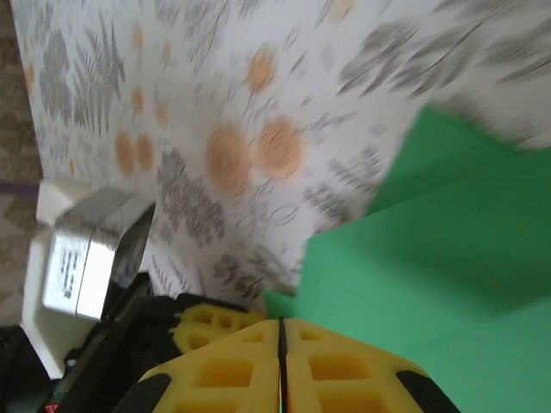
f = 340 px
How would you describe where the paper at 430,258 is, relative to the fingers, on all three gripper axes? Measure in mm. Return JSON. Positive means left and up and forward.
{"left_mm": -50, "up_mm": 8, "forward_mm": 25}
